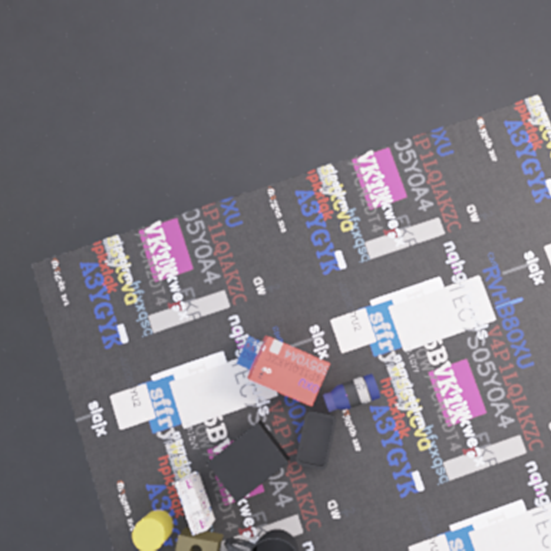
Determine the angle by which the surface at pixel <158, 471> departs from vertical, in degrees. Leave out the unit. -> 90
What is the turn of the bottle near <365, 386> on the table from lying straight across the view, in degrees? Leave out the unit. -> 19
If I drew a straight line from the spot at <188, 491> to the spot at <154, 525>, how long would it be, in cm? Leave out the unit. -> 7.5
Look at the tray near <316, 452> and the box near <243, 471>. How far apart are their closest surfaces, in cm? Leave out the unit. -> 1.1
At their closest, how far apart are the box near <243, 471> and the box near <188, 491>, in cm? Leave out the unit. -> 3.2
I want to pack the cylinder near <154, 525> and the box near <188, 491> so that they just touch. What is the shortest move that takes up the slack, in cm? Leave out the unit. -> 4.1
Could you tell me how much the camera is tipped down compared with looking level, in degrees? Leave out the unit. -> 81
